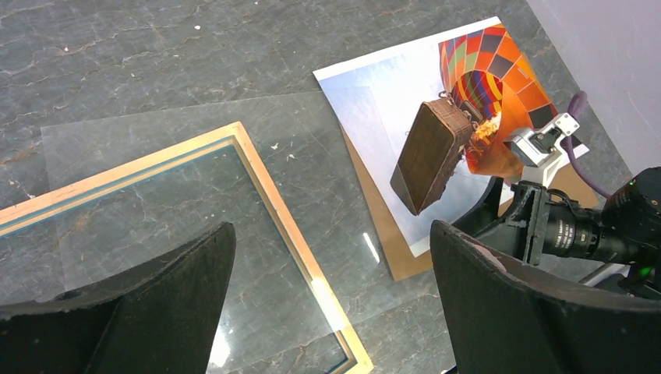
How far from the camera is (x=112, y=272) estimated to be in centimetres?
35.5

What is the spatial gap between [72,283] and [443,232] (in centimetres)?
38.6

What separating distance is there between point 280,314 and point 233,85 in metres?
0.30

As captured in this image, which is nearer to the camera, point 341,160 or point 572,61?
point 341,160

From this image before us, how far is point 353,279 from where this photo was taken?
421mm

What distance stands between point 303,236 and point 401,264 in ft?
0.44

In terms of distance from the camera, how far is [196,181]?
0.40 metres

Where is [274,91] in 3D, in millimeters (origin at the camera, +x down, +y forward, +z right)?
(-134, 467, -85)

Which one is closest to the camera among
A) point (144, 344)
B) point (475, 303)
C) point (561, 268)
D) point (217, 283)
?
point (144, 344)

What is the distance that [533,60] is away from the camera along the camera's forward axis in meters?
0.63

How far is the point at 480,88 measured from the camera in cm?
56.7

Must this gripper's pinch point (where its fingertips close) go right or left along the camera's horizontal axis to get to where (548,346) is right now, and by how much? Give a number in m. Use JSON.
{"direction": "right", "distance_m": 0.044}

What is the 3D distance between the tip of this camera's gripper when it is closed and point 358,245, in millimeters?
293

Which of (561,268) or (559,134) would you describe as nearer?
(559,134)

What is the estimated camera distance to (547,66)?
25.05 inches

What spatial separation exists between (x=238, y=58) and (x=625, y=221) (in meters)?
0.48

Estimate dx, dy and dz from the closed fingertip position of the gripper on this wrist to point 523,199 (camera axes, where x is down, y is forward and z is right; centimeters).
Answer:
(-0.8, 17.3, 18.2)

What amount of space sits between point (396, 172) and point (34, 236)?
42.5 centimetres

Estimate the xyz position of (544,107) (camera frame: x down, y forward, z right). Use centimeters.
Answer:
(-14.5, 59.6, 37.2)

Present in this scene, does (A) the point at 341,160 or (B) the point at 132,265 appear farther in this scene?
(A) the point at 341,160

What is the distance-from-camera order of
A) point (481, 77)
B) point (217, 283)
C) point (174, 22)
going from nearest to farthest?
point (217, 283), point (174, 22), point (481, 77)

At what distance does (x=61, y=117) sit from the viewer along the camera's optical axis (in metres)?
0.39

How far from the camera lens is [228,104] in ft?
1.46

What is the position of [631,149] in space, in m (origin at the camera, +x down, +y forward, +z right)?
(-0.073, 0.626, 0.555)

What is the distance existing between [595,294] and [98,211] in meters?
0.43

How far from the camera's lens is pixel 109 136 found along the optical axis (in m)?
0.39

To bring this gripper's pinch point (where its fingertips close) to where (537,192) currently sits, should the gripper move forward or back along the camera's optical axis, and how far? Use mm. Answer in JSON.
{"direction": "forward", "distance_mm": 169}
